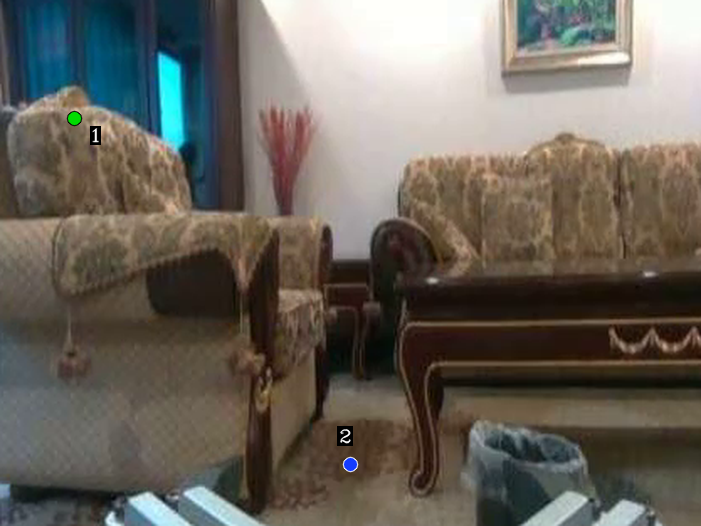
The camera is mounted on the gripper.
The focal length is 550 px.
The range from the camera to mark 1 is 1.79 m.
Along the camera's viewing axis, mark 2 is 1.91 m out.
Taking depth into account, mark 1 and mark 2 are 1.27 m apart.
